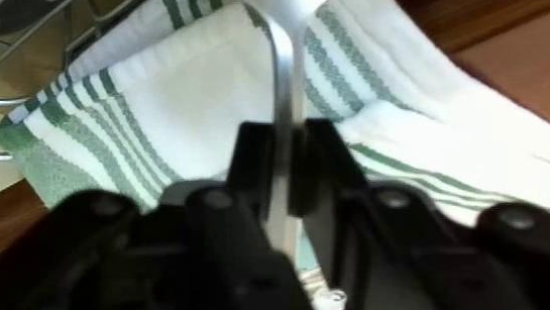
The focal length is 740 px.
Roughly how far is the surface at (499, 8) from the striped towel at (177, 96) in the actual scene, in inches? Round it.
6 in
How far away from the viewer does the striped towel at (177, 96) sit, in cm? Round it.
34 cm
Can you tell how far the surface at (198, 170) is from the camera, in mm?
362 mm
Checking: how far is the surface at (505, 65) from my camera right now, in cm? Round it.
31 cm
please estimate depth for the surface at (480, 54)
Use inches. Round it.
12 in
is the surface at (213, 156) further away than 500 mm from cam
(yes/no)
no
